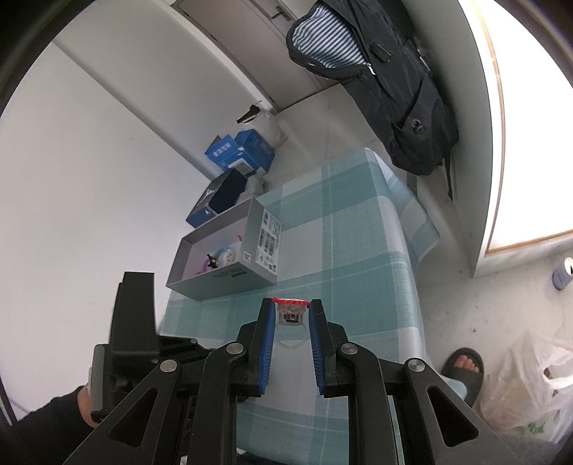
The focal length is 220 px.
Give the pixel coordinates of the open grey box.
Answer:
[222,260]

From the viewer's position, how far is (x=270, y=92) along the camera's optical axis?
1985 mm

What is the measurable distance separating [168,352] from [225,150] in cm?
136.8

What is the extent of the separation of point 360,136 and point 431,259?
0.83 meters

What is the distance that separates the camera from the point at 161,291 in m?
0.98

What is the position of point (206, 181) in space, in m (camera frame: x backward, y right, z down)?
(-1.329, -0.571, -0.435)

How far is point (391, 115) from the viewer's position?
0.31 metres

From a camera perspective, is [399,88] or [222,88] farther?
[222,88]

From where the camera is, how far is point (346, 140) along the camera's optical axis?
1.12 m

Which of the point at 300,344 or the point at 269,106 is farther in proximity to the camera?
the point at 269,106

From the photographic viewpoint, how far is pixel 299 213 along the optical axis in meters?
0.30

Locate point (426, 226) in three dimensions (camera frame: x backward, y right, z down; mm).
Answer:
(-411, 287, -47)

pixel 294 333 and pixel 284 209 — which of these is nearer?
pixel 294 333

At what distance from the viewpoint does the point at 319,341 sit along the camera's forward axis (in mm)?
84

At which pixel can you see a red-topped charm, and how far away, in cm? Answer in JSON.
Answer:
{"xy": [291, 311], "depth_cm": 12.6}

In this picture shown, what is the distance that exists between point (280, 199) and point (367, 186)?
144mm

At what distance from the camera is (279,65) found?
1691mm

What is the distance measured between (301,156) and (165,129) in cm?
91.7

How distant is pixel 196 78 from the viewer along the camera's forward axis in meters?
1.32
